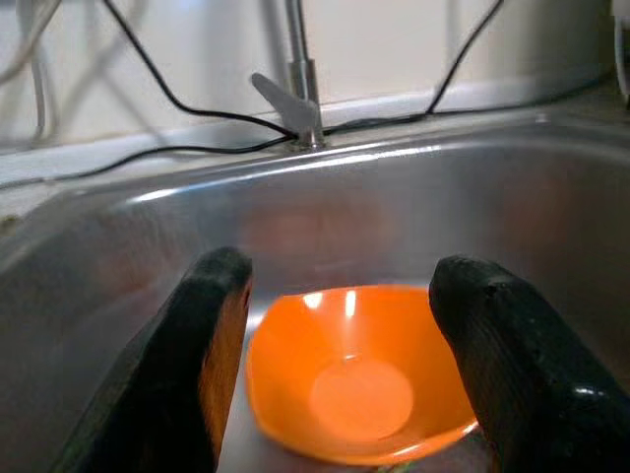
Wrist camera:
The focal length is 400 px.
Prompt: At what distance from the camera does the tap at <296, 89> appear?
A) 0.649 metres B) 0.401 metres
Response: B

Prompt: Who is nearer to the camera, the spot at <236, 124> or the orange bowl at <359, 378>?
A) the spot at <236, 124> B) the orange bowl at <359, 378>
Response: B

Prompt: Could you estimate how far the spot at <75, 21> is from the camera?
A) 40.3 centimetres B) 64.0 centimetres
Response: A

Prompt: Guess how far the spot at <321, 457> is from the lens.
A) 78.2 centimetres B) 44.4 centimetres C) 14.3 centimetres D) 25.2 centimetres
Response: D

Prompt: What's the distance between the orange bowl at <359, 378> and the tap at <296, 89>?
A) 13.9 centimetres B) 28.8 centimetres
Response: B

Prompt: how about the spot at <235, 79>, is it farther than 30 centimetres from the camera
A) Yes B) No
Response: A

